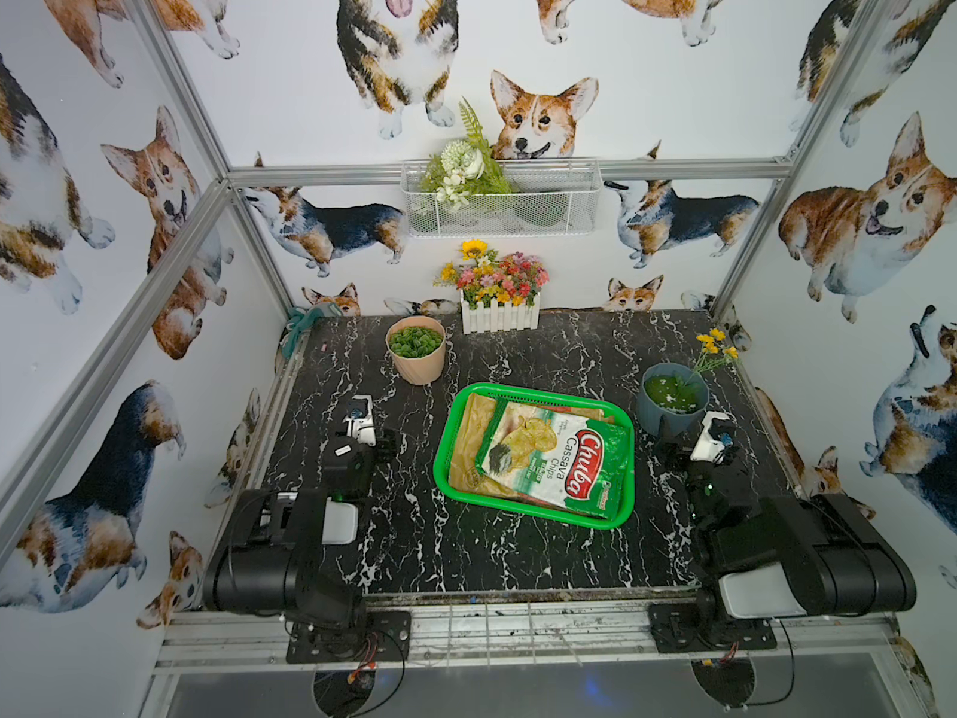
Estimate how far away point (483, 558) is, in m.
0.838
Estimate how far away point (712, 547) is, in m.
0.681
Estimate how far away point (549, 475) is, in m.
0.849
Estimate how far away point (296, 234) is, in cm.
107.3
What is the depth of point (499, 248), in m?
1.119
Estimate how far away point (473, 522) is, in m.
0.882
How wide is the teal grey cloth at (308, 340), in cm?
15.5
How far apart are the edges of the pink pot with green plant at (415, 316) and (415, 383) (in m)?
0.163
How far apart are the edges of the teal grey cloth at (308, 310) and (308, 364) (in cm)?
16.3
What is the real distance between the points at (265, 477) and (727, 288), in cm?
122.1
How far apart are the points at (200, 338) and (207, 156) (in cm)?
36.2
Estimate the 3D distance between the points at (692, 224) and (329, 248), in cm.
88.8
